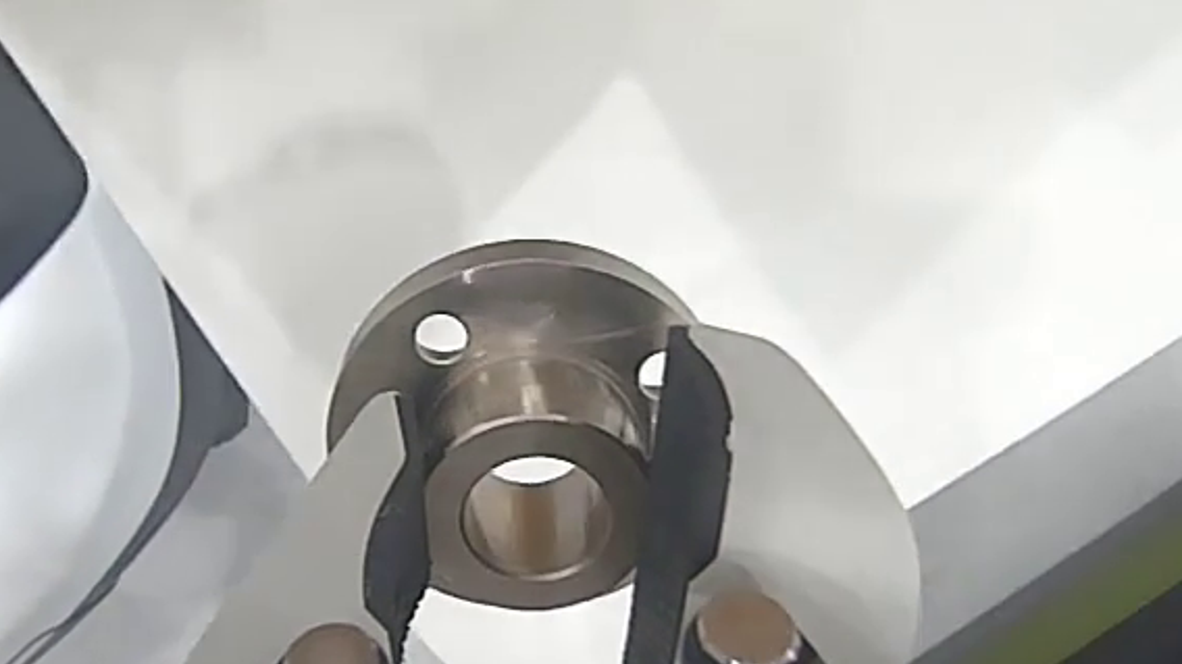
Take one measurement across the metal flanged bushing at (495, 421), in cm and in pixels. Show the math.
Real size ≈ 4.7 cm
Endpoints: (459, 596), (534, 242)
Size in pixels = √((534 − 459)² + (596 − 242)²) = 362 px
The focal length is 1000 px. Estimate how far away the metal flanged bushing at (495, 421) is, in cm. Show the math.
Depth = focal length × real size ÷ size in pixels = 1000 × 4.7 ÷ 362 = 13.0 cm
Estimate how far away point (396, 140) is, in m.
0.29
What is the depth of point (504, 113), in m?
0.29
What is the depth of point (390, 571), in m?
0.10
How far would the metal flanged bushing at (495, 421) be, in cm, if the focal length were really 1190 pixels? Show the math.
Depth = focal length × real size ÷ size in pixels = 1190 × 4.7 ÷ 362 = 15.5 cm
